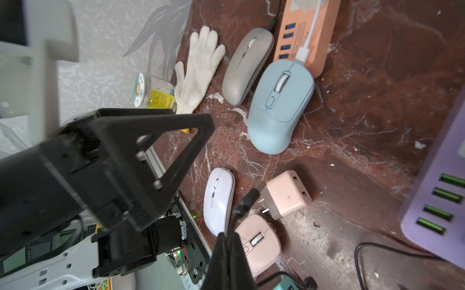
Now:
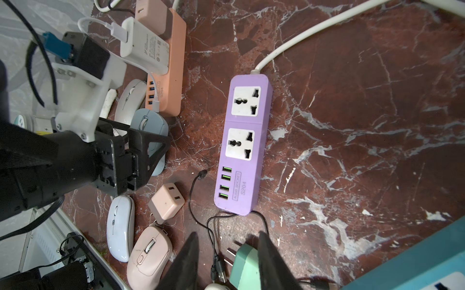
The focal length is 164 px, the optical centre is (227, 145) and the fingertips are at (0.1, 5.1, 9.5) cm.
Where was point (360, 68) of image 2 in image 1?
out of view
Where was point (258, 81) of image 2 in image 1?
out of view
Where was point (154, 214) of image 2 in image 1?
[269, 205]
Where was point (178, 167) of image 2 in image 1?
[305, 151]
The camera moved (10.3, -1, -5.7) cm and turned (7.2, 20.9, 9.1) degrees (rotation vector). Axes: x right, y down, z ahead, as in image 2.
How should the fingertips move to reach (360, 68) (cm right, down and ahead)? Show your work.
Same point in image 1: out of view, so can't triangulate
Depth ≈ 18.0 cm
Right of the camera ≈ 14.8 cm
Down from the camera ≈ -7.9 cm
Offset = (right, down, depth) - fingertips = (14.8, -7.9, 18.0) - (0.1, 5.1, 9.5) = (14.7, -13.0, 8.5) cm
If I closed now, would that point be between the fingertips? no
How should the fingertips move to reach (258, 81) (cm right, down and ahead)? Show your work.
Same point in image 1: out of view, so can't triangulate
Depth ≈ 19.6 cm
Right of the camera ≈ 3.8 cm
Down from the camera ≈ -7.2 cm
Offset = (right, down, depth) - fingertips = (3.8, -7.2, 19.6) - (0.1, 5.1, 9.5) = (3.7, -12.3, 10.1) cm
If I closed now, would that point be between the fingertips? no
